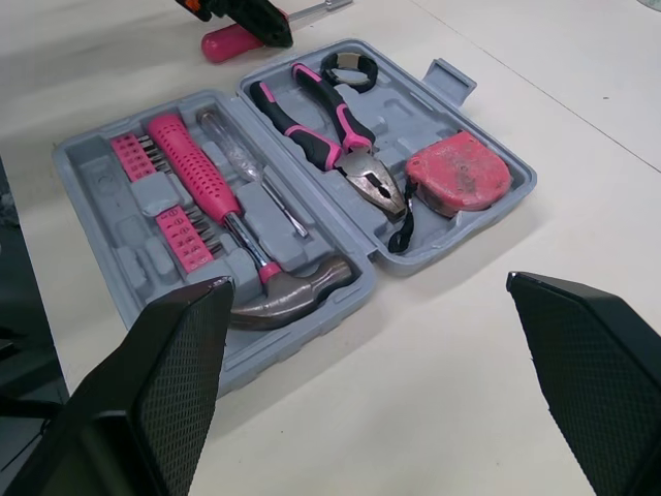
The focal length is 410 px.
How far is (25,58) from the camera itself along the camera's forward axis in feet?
1.18

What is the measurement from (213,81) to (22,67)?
0.554 feet

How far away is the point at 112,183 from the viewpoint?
0.27 m

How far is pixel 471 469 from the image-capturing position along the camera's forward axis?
0.19m

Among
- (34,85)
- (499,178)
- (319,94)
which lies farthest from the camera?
(34,85)

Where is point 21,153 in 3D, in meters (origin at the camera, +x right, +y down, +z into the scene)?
(-0.228, -0.068, 0.294)

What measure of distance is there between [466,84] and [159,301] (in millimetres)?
278

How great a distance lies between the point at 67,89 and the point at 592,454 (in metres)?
0.42

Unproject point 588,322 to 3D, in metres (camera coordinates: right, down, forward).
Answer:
(0.045, 0.014, 0.071)

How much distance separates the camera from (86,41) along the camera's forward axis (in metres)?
0.38

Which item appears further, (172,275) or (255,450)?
(172,275)

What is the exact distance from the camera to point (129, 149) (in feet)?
0.88

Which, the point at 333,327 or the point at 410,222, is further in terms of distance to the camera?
the point at 410,222

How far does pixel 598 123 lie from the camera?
0.34 m

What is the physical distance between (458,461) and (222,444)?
11.2cm

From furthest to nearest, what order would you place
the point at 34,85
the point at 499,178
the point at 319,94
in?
the point at 34,85 → the point at 319,94 → the point at 499,178

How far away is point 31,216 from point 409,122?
0.880 ft

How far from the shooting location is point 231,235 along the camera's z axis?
9.40 inches

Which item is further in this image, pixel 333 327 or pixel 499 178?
pixel 499 178

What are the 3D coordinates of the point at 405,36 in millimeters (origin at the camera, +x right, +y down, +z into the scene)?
(72, -208, 401)

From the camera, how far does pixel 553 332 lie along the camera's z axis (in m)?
0.08

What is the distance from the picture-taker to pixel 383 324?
0.756 ft

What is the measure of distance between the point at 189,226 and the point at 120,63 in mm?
228
